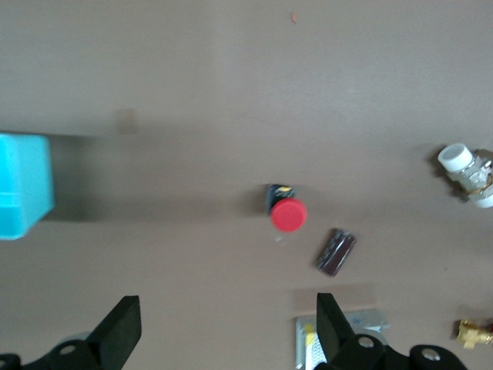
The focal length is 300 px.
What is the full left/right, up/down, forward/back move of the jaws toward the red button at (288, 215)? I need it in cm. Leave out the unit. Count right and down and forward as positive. [5.3, -1.9, 16.3]
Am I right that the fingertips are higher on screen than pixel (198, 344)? yes
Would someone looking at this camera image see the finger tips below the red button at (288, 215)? yes
